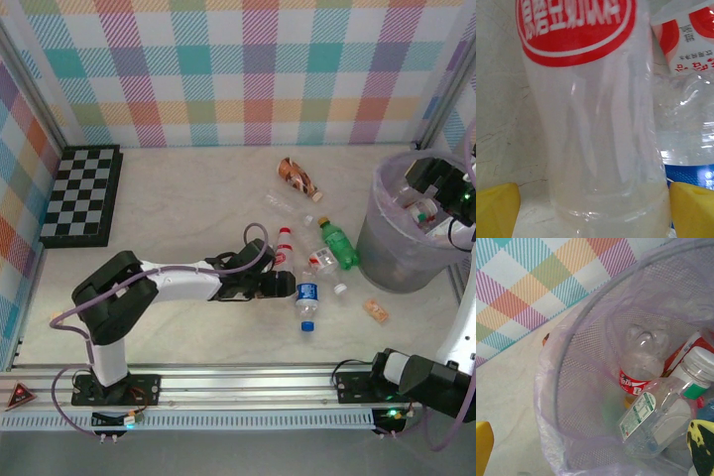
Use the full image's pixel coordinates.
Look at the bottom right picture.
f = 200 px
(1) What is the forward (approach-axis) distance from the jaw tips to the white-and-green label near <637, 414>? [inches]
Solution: Roughly 5in.
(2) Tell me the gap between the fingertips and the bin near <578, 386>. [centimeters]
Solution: Roughly 13cm.
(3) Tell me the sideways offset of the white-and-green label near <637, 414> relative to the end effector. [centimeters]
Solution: Right: 6cm.
